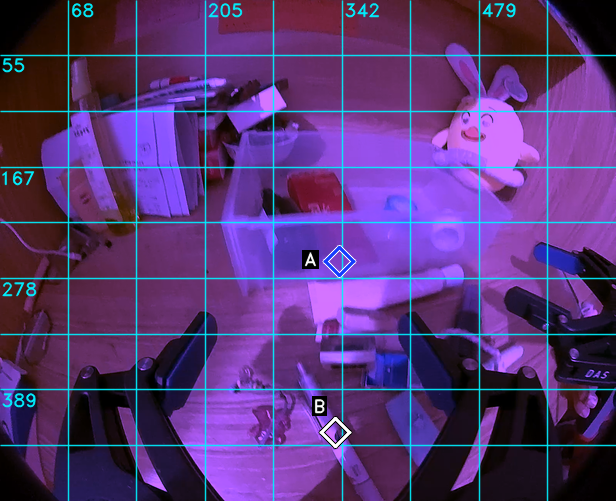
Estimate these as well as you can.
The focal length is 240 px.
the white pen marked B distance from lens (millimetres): 109
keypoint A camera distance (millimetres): 177
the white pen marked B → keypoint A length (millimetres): 121
